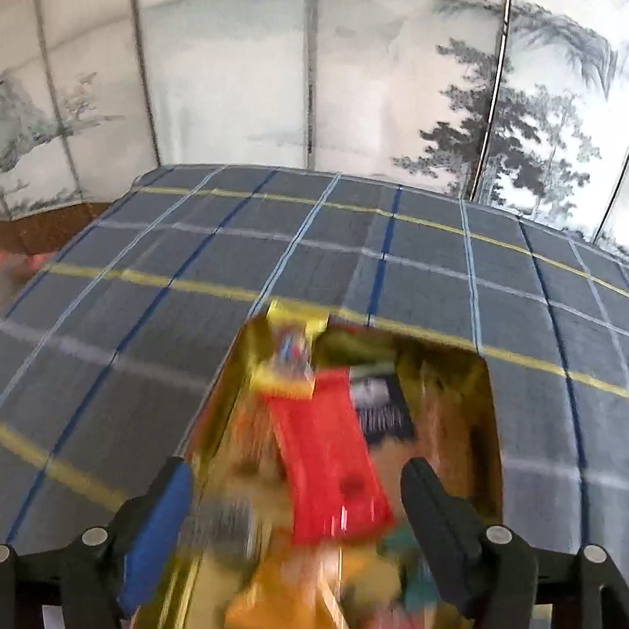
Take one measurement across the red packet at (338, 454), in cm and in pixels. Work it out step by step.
Real size ≈ 5.1 cm
Edge pixels: (284, 465), (368, 449)
Apparent size = √((368 - 284)² + (465 - 449)²) = 86 px
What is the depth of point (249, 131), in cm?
91.7
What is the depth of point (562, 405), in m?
0.265
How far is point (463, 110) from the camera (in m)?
0.695
